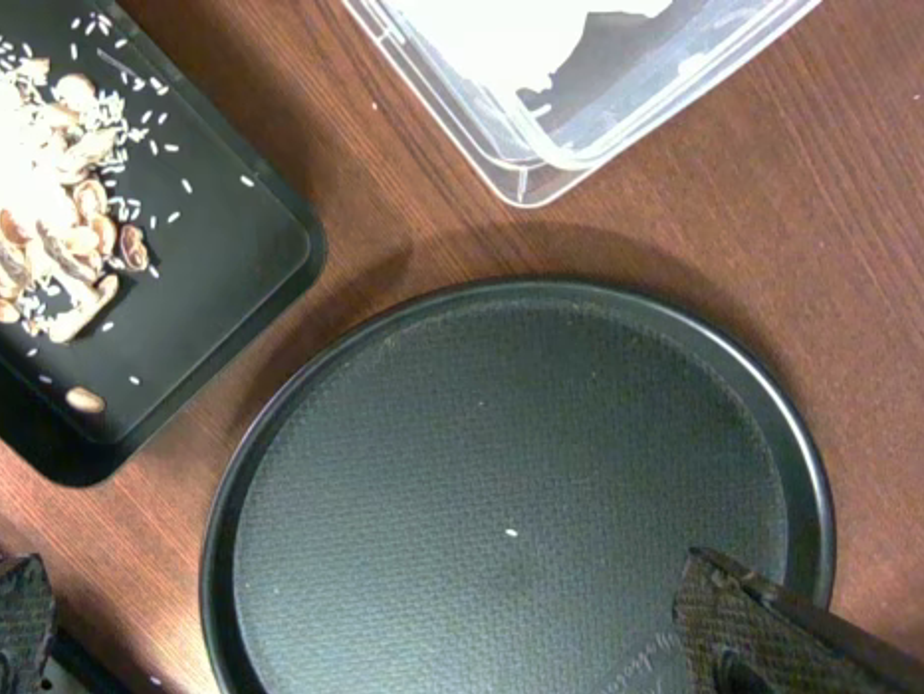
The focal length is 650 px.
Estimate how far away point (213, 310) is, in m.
0.34
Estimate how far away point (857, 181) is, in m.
0.35
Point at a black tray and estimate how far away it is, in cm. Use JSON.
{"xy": [534, 435], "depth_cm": 36.6}
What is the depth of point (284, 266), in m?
0.34
